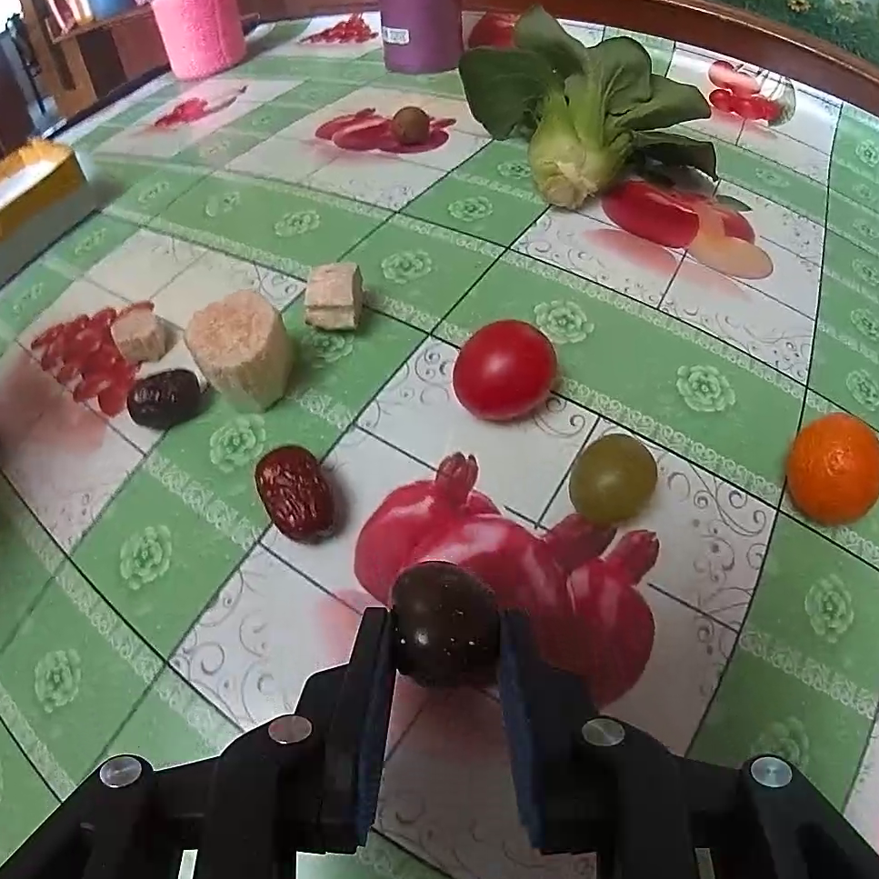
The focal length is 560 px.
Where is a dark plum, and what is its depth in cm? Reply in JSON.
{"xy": [446, 624], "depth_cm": 11.2}
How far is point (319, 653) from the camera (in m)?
0.14
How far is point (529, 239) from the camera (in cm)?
22.5
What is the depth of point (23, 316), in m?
0.23
